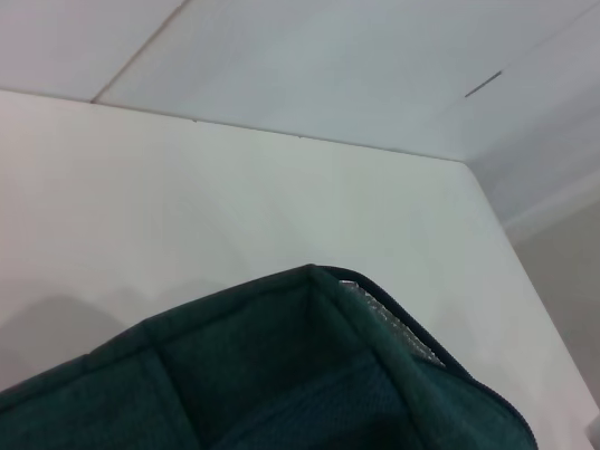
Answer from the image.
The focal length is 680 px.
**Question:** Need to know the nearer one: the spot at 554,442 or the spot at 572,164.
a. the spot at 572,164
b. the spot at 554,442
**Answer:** b

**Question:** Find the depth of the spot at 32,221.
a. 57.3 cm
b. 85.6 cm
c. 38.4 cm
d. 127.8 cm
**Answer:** c

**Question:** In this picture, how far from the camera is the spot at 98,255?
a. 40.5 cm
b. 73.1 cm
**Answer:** a

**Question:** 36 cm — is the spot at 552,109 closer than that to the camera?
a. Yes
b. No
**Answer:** b

